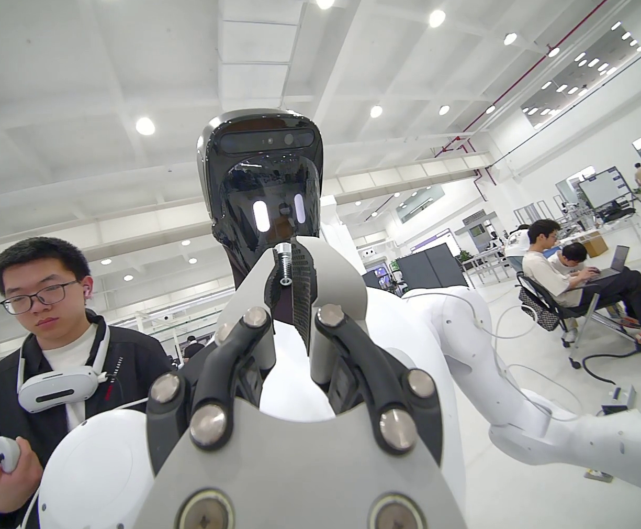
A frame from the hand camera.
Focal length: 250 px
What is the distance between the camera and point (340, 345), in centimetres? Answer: It's roughly 8.2 centimetres from the lens.
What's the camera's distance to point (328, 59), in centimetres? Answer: Roughly 304.6 centimetres.
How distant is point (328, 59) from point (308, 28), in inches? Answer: Somewhere around 16.9 inches.
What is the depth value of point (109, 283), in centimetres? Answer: Its depth is about 521.1 centimetres.
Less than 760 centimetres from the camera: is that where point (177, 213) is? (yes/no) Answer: yes
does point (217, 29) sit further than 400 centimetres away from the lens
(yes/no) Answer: no
